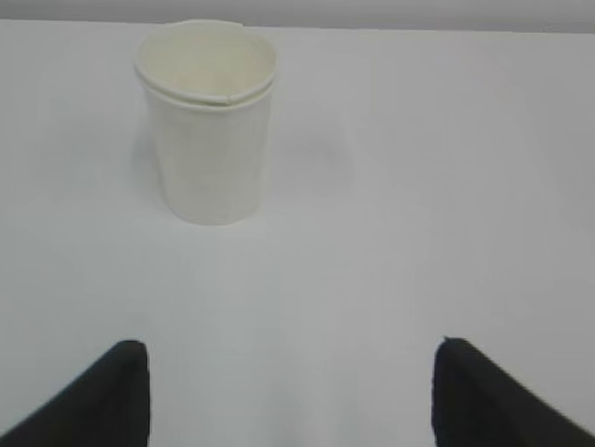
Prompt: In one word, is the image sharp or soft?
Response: Soft

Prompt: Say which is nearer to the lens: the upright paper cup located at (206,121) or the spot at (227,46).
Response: the upright paper cup located at (206,121)

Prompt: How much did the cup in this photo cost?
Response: Can't tell from the photo.

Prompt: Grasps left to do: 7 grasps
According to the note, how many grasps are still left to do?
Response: There are 7 grasps left to do.

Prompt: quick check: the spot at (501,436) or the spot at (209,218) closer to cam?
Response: the spot at (501,436)

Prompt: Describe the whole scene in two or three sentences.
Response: A plain white cup stands on a smooth, pale surface, towards the upper left of the view. Two dark gripper fingers reach in from the bottom corners. The rest of the surface is empty.

